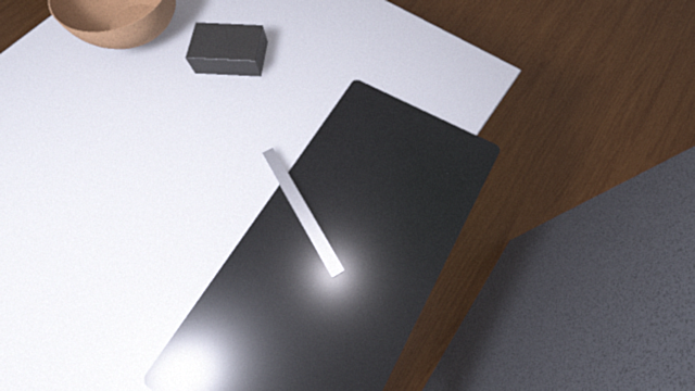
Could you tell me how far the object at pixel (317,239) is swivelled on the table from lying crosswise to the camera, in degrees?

59 deg.

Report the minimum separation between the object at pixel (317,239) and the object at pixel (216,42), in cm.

17.6 centimeters.

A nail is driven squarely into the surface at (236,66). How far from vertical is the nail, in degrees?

90 deg.

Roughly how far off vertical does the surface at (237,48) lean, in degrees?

90 deg.

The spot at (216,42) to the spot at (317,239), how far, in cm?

44.9 centimeters.

